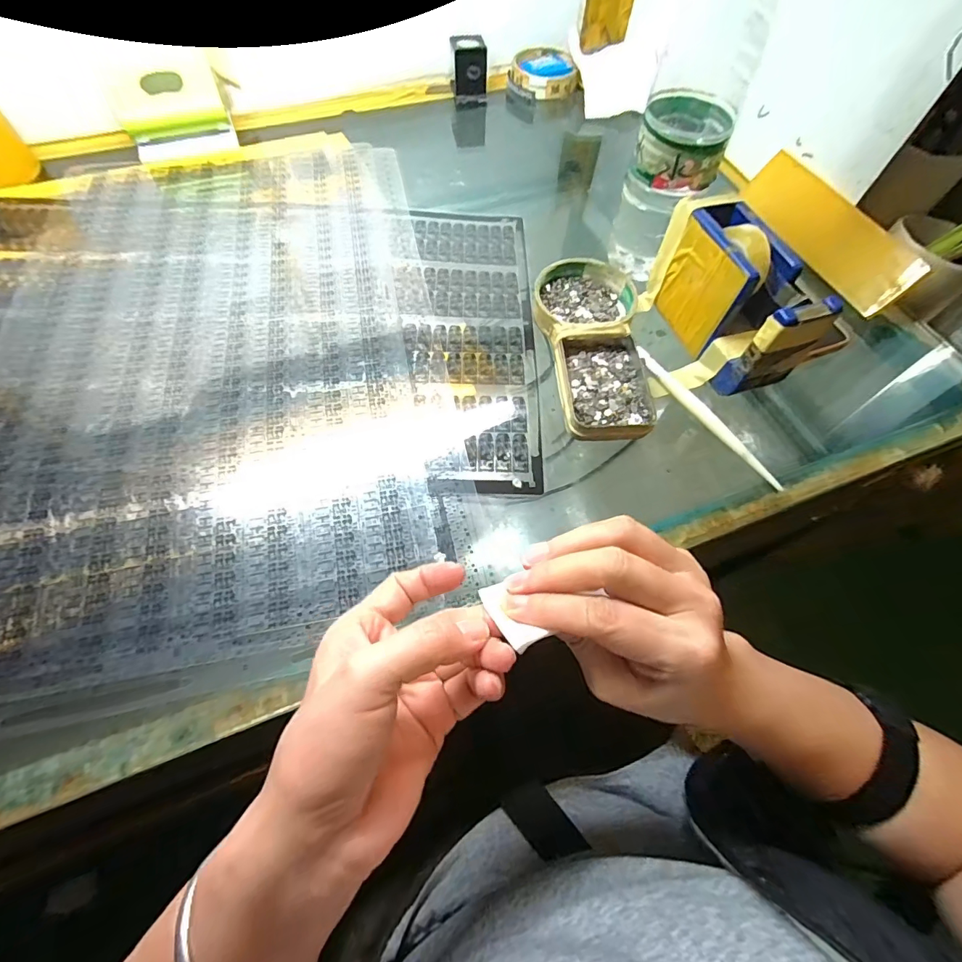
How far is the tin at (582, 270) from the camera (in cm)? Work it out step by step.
Edges: (532, 297), (637, 297)
Real size ≈ 8.7 cm
Apparent size = 637 − 532 = 105 px
Focal length ≈ 450 px
Depth = focal length × real size / apparent size = 450 × 8.7 / 105 = 37.3 cm
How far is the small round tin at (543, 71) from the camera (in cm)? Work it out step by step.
Edges: (507, 74), (578, 74)
Real size ≈ 8.8 cm
Apparent size = 578 − 507 = 71 px
Depth = focal length × real size / apparent size = 450 × 8.8 / 71 = 55.8 cm
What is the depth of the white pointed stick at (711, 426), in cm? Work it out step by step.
Edges: (644, 364), (783, 487)
Real size ≈ 13.7 cm
Apparent size = √((783 − 644)² + (487 − 364)²) = 186 px
Depth = focal length × real size / apparent size = 450 × 13.7 / 186 = 33.1 cm
